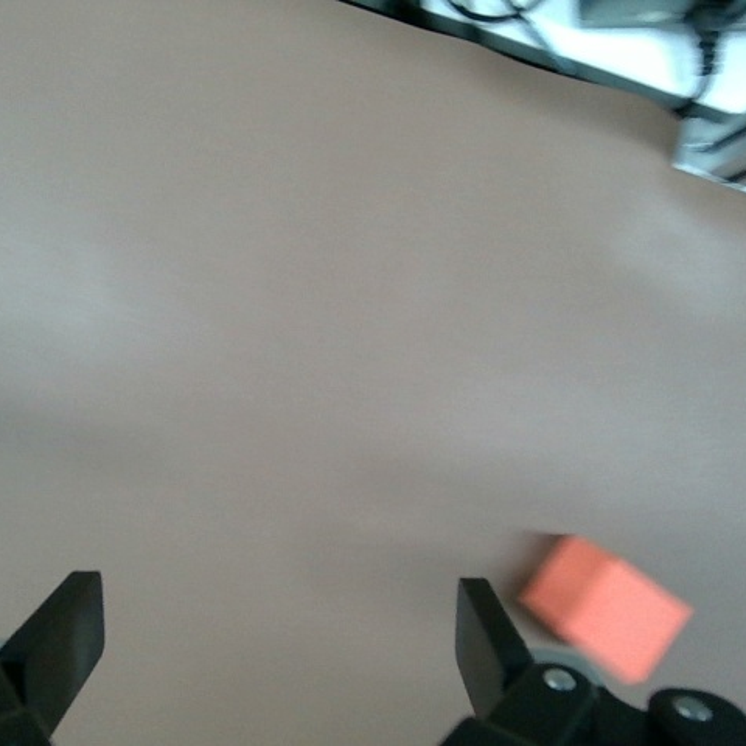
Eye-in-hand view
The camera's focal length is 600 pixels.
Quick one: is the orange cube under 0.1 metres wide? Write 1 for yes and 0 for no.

1

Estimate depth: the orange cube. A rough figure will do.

Around 0.39 metres.

